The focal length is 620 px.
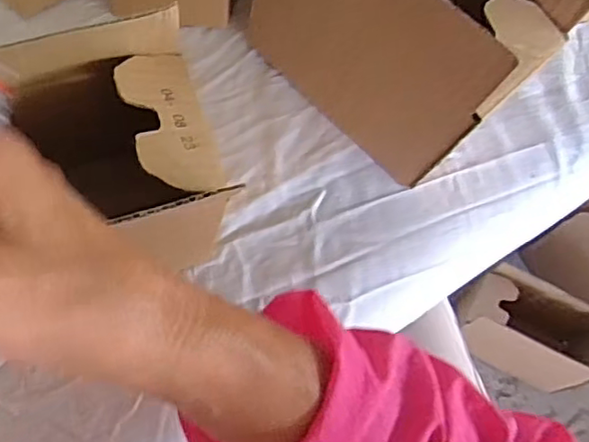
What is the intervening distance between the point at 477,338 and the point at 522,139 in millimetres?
603

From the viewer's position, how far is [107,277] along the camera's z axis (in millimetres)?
165

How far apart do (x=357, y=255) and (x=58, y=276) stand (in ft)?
1.037

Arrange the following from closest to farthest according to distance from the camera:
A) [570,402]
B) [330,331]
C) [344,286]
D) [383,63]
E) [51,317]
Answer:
[51,317], [330,331], [383,63], [344,286], [570,402]

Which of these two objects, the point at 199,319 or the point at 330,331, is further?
the point at 330,331

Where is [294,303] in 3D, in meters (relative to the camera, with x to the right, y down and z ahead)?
(-0.001, 0.033, 0.261)

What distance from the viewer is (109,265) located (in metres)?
0.167

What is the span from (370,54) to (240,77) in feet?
0.427

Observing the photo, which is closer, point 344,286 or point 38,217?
point 38,217

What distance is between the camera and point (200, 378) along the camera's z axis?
0.186 m

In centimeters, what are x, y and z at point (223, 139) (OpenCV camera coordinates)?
(-5.5, -6.2, 47.0)

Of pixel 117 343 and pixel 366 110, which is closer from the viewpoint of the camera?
pixel 117 343

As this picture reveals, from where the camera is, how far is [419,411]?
0.842 feet

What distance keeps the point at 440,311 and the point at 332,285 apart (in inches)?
7.42

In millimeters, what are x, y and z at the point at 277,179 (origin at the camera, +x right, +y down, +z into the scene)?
(-14, -31, 464)

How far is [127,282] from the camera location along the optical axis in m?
0.169

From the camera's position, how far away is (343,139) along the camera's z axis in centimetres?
48.4

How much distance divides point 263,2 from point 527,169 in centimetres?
24.4

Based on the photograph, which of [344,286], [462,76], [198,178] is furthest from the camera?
[344,286]

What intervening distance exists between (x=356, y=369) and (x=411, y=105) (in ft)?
0.740

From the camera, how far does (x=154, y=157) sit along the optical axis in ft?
0.987

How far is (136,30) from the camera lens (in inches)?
12.05

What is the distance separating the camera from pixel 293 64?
18.30 inches
